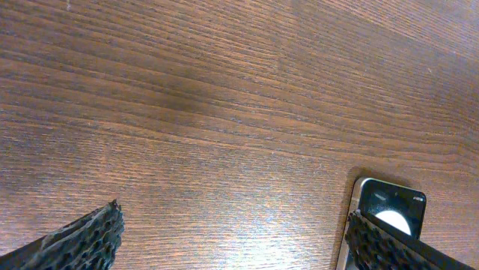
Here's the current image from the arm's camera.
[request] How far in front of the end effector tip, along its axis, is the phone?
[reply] ~2.8 inches
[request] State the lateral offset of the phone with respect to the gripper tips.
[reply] 4.5 inches to the right
